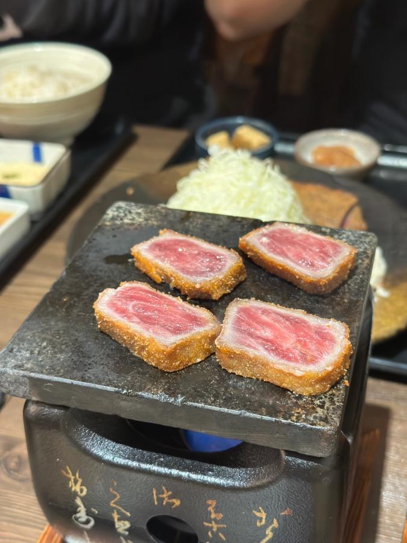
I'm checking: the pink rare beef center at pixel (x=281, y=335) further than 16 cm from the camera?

yes

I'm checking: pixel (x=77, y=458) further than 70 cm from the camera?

no

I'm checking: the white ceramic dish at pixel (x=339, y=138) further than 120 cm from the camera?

no

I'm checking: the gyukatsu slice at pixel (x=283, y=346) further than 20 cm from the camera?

yes

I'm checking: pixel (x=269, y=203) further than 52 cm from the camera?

yes

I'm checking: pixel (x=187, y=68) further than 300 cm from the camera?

no

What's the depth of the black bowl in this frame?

About 84.1 cm.

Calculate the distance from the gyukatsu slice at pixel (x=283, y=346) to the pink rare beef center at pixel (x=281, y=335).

0.6 cm

